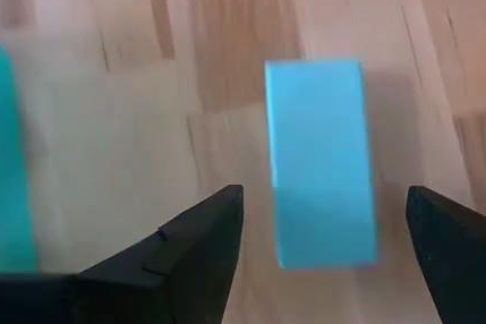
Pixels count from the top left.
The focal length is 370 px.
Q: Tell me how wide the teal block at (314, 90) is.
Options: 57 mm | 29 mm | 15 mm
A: 29 mm
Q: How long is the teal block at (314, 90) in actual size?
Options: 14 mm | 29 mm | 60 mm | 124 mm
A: 60 mm
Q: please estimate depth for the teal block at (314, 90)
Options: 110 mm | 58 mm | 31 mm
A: 110 mm
